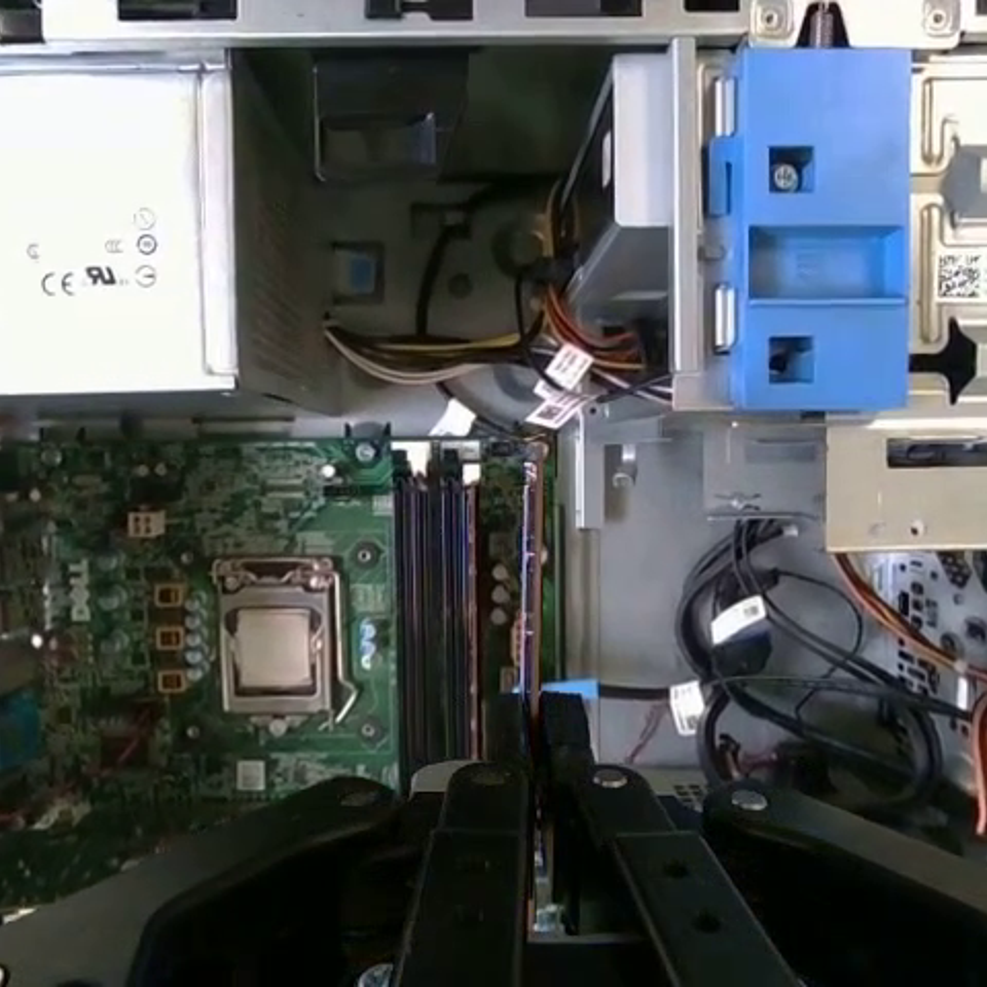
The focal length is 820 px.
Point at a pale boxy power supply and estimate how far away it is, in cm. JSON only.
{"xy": [7, 227], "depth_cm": 19.5}
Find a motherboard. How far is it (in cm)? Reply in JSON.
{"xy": [120, 597], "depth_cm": 34.4}
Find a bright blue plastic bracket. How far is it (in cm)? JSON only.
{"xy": [811, 227], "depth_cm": 18.5}
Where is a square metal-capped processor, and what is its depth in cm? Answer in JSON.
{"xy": [276, 650], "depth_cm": 34.0}
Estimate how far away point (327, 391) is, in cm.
32.4
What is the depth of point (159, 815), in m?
0.340
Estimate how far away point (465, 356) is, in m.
0.340
